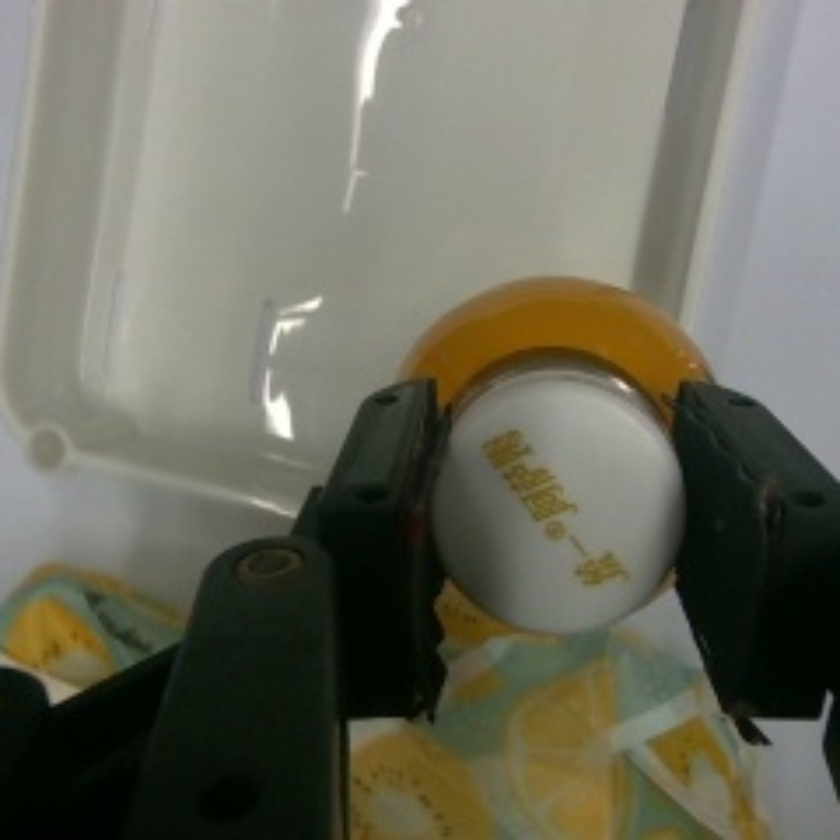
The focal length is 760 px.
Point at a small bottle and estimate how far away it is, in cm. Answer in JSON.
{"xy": [540, 572], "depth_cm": 9.5}
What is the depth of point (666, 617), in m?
0.253
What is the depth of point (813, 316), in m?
0.240
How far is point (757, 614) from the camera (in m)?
0.076
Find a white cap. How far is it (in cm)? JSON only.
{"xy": [554, 502], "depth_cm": 9.3}
